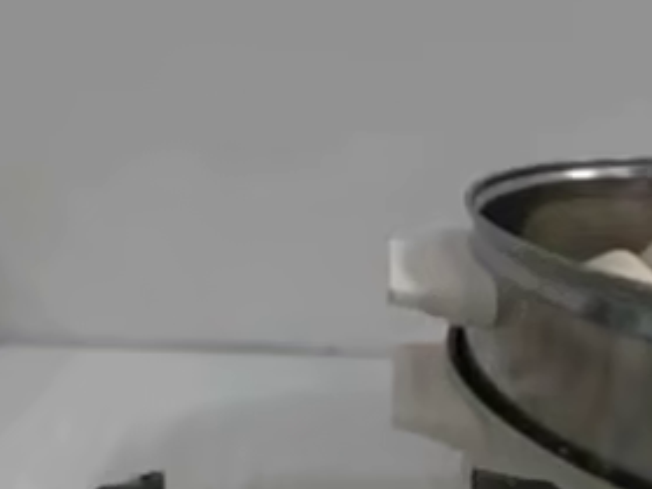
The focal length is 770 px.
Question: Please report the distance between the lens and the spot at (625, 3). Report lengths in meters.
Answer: Around 0.635 m.

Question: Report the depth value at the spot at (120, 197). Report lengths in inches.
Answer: I'd say 26.8 in.

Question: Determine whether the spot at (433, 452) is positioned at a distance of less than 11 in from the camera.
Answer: No

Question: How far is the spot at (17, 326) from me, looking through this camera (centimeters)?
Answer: Estimated at 71.4 cm.

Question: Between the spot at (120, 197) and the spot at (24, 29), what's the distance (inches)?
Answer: That's roughly 6.3 in.

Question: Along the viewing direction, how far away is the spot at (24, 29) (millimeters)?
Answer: Looks like 642 mm.

